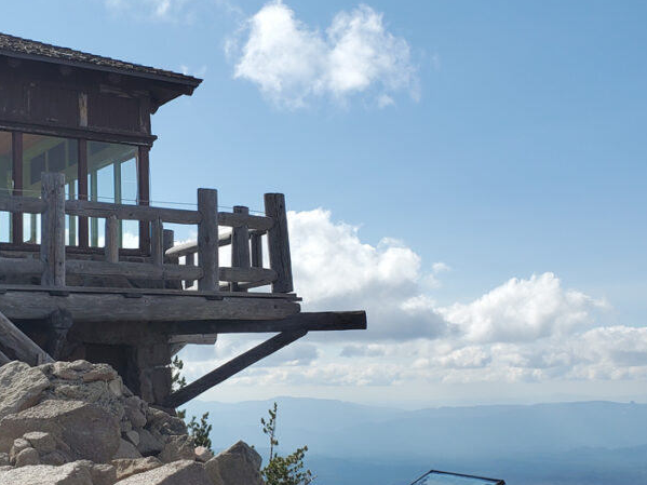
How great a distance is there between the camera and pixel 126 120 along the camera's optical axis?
15.8m

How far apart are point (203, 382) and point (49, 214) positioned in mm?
3742

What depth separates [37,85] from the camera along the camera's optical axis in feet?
49.5

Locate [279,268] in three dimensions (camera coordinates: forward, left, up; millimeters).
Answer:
(13433, 601, -351)

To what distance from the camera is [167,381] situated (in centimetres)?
1407

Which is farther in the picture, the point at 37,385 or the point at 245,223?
the point at 245,223

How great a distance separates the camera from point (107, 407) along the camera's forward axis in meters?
7.33

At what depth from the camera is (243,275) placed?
42.5 ft

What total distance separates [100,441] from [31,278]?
6569 millimetres

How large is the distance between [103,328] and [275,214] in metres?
2.79

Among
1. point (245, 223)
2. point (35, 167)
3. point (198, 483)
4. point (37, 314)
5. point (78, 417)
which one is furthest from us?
point (35, 167)

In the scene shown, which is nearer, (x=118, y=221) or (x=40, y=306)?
(x=40, y=306)

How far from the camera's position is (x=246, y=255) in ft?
43.1

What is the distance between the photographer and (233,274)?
1288 centimetres

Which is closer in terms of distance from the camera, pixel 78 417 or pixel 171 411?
pixel 78 417

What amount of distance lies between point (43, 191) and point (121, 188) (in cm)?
429

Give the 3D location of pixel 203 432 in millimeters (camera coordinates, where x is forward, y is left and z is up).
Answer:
(18081, 2196, -3479)

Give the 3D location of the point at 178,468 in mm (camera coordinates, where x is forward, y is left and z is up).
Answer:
(5645, 829, -1292)

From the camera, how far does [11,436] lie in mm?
6530

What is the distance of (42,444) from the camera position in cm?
635

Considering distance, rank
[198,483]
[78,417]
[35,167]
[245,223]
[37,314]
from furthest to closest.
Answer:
[35,167] → [245,223] → [37,314] → [78,417] → [198,483]

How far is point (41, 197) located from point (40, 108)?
162 inches

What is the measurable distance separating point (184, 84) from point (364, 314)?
16.5ft
